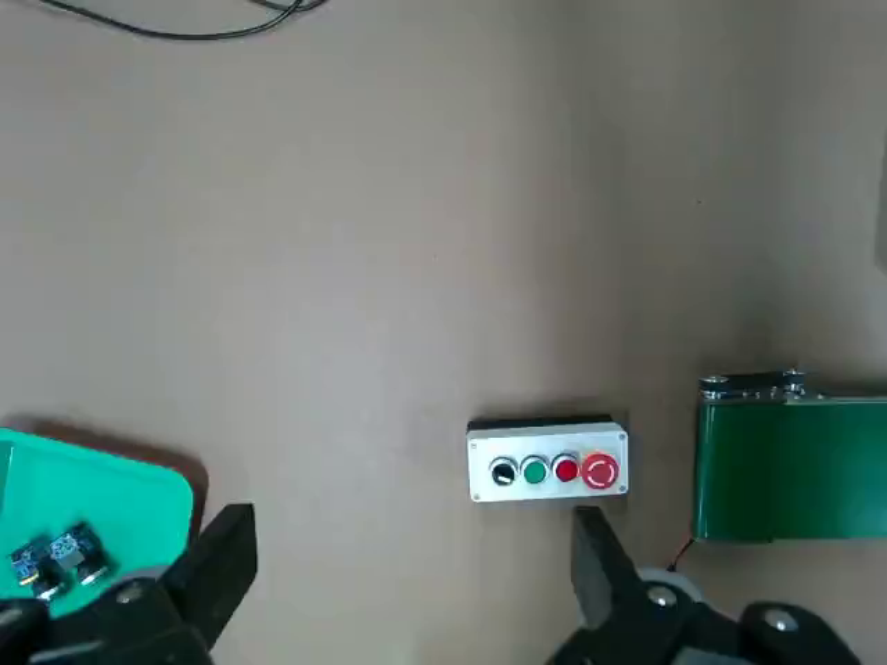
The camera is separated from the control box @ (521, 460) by 0.572 m.
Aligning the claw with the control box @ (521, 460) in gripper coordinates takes 0.082 m right and 0.129 m down.
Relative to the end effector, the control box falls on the right.
